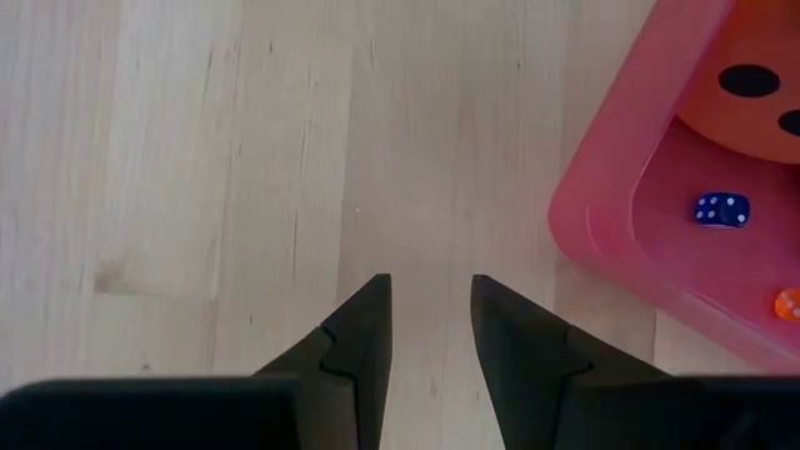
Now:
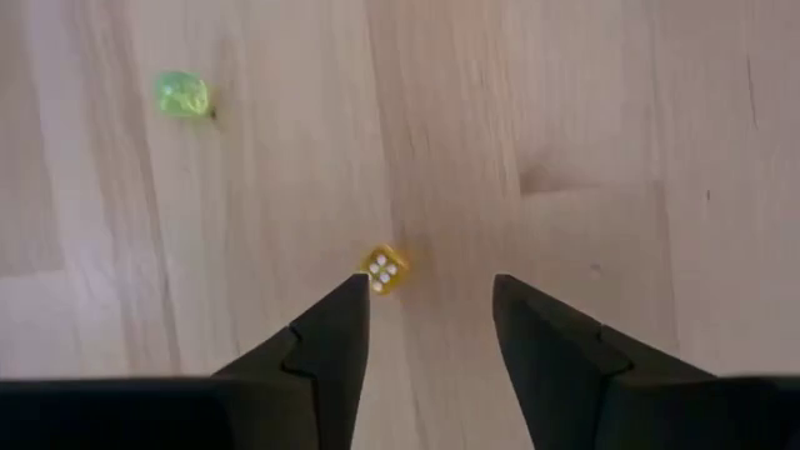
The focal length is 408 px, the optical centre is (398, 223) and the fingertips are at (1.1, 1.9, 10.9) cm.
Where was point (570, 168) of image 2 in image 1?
[142, 276]
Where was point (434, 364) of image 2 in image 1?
out of view
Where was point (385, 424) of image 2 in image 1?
out of view
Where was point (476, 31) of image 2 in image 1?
[84, 145]
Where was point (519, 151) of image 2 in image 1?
[100, 256]
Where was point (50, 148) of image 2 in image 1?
out of view
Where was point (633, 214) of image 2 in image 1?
[188, 325]
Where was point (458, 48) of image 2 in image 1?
[64, 155]
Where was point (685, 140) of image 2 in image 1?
[240, 271]
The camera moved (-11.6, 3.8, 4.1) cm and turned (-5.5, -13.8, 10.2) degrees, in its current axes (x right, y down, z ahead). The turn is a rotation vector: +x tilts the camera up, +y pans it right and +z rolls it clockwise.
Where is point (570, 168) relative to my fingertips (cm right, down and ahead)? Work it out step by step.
Same point in image 1: (142, 276)
Lens distortion: small
Corrected for the turn = (142, 276) rotated by (5.5, 13.8, -10.2) degrees = (273, 264)
Shift in x = 273 − 570 = -297 px
Pixels from centre = 273 − 398 = -125 px
Depth = (focal length × move right − pixels from centre × move ahead) ÷ shift = (408 × (-11.6) − (-125) × 4.1) ÷ (-297) = (-4732.8 − (-512.5)) ÷ (-297) = -4220.3 ÷ (-297) = 14.2 cm
Right of the camera = (x − centre x) × depth ÷ focal length = (570 − 398) × 14.2 ÷ 408 = 6.0 cm
Down from the camera = (y − centre y) × depth ÷ focal length = (168 − 223) × 14.2 ÷ 408 = -1.9 cm
Offset = (right, down, depth) − fingertips = (6.0, -1.9, 14.2) − (1.1, 1.9, 10.9) = (4.9, -3.8, 3.3) cm
Between the fingers? no
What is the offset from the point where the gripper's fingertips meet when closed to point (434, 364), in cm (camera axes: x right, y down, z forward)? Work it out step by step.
Same point in image 1: out of view, so can't triangulate
Estimated depth ≈ 15.1 cm
Right of the camera = (x − centre x) × depth ÷ focal length = (434 − 398) × 15.1 ÷ 408 = 1.3 cm
Down from the camera = (y − centre y) × depth ÷ focal length = (364 − 223) × 15.1 ÷ 408 = 5.2 cm
Offset = (right, down, depth) − fingertips = (1.3, 5.2, 15.1) − (1.1, 1.9, 10.9) = (0.2, 3.3, 4.2) cm
Between the fingers? no
